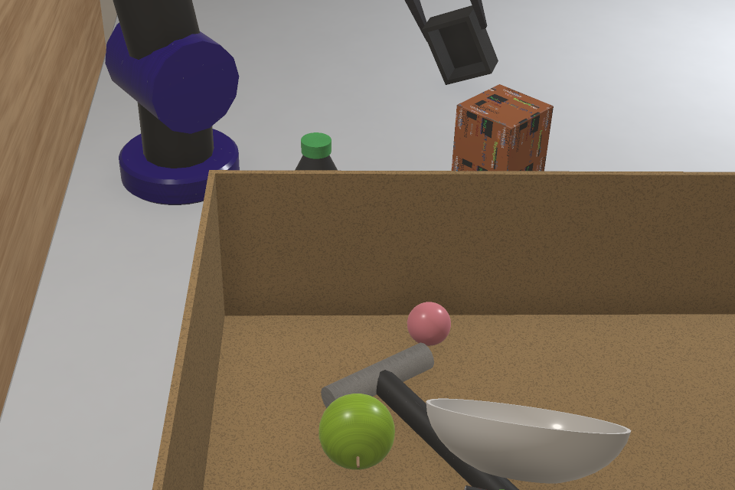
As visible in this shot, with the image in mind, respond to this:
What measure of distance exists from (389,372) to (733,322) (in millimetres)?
375

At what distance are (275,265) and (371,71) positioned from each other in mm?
603

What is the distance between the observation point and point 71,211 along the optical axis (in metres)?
1.188

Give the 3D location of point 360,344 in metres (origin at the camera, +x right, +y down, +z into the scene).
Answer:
(-0.006, 0.097, 1.000)

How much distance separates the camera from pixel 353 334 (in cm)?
101.3

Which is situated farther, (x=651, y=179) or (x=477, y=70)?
(x=477, y=70)

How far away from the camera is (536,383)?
0.959 meters

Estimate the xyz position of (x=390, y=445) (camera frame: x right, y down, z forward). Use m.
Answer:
(0.019, 0.167, 0.846)

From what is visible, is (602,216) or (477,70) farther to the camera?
(477,70)

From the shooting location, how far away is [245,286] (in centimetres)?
101.2

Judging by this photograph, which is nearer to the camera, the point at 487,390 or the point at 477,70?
the point at 487,390

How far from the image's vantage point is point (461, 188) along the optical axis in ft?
3.136

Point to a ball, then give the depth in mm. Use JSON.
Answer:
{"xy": [429, 323], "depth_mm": 974}

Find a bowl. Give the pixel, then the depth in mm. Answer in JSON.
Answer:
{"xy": [524, 442], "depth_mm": 737}

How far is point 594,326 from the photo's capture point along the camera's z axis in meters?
1.032

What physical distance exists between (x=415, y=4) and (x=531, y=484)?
782mm

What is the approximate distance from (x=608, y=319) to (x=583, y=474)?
301mm

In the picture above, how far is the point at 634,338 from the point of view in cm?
101.8

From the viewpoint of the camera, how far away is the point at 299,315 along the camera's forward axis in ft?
3.394
